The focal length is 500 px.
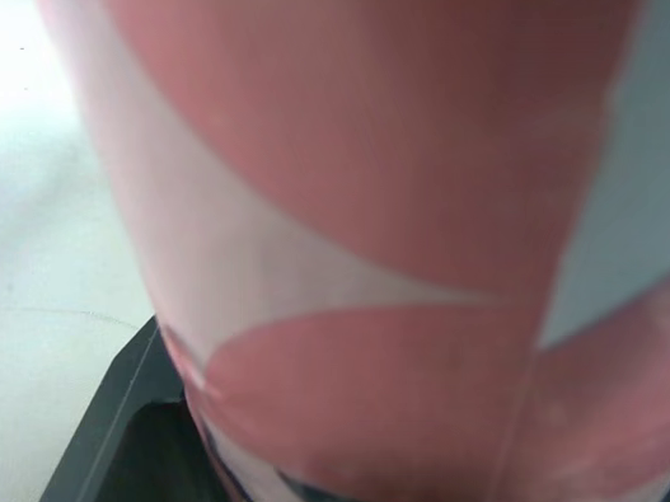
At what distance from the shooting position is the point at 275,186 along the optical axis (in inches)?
2.00

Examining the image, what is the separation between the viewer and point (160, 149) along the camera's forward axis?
0.07m

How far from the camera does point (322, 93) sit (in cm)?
4.6

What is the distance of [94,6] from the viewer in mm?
69

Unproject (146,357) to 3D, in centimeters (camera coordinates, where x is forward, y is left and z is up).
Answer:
(6.8, 2.5, -1.4)

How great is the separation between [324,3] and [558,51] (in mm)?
22

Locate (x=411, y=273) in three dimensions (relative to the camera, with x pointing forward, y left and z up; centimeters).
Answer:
(4.7, -0.7, -0.2)

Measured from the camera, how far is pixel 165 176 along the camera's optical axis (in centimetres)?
6.6

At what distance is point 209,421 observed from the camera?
67 mm

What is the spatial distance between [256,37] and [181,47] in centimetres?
1.2

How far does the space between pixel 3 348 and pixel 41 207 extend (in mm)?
44

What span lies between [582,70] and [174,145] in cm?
4.7

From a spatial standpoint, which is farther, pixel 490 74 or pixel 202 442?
pixel 202 442

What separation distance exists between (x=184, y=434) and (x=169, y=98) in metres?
0.04

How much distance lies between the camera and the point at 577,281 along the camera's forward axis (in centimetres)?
5.3

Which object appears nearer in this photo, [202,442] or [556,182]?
[556,182]

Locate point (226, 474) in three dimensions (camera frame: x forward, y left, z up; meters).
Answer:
(0.069, 0.015, -0.030)

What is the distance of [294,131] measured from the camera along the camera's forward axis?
0.157 feet

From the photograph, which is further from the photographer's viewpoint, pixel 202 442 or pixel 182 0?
pixel 202 442

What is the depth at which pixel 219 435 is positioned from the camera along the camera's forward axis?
67mm

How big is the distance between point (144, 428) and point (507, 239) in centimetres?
4.8
